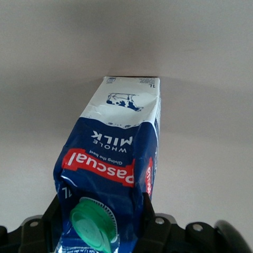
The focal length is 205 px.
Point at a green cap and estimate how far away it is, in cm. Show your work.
Position in the image: (93, 224)
Edges: (74, 208), (115, 240)
Size in the image = √((115 - 74)² + (240 - 208)²) = 52 px
True size ≈ 3.3 cm
Depth = focal length · true size / size in the image = 205 · 3.3 / 52 = 13.0 cm
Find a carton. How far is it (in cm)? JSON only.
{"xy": [114, 142], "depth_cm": 15.6}
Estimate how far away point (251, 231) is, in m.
0.42
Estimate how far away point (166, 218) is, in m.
0.12
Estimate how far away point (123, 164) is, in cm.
14.0
